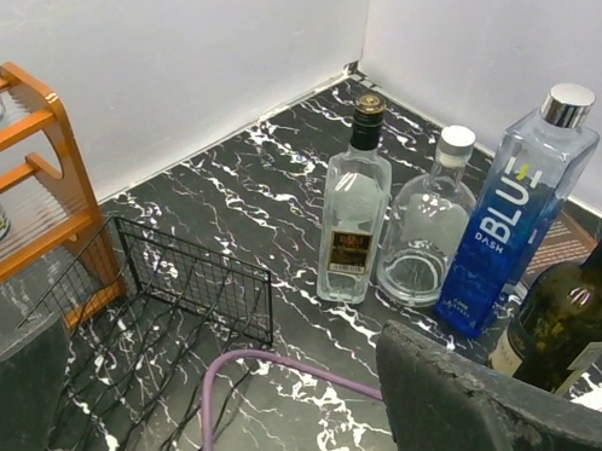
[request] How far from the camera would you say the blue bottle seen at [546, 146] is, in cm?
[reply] The camera is 42.9 cm from the blue bottle seen at [546, 146].
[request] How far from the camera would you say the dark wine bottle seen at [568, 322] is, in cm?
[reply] The camera is 42.2 cm from the dark wine bottle seen at [568, 322].
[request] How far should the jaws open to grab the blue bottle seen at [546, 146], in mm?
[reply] Looks like 69 mm.
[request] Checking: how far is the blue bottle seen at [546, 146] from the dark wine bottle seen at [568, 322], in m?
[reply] roughly 0.145 m
